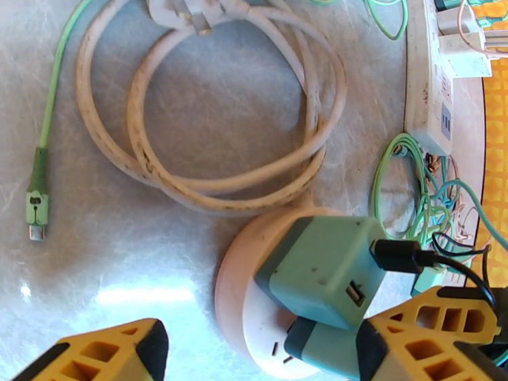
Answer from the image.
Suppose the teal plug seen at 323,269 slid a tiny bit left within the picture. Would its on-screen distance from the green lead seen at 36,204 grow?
no

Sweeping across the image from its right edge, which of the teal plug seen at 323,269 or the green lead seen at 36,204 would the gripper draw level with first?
the teal plug

